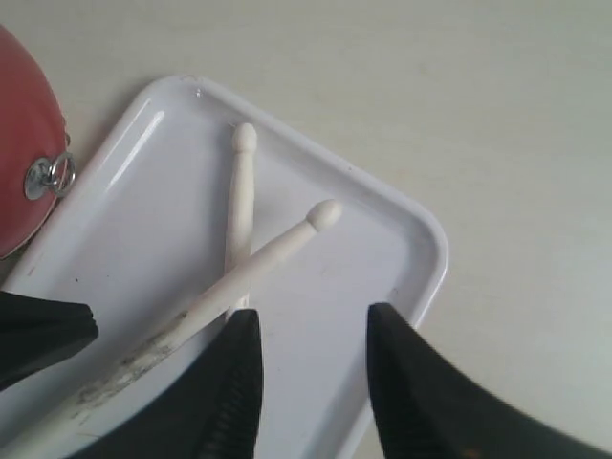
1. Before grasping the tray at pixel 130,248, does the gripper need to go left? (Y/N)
Y
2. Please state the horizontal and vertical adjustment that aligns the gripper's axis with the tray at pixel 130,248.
Left: 96 millimetres / down: 39 millimetres
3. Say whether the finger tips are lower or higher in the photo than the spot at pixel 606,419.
Higher
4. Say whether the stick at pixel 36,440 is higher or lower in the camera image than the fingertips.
Lower
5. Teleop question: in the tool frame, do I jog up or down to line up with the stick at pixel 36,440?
Down
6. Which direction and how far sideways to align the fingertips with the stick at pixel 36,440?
Left: 137 millimetres
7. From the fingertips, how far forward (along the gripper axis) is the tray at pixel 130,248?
137 millimetres
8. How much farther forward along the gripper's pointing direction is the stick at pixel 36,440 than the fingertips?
86 millimetres
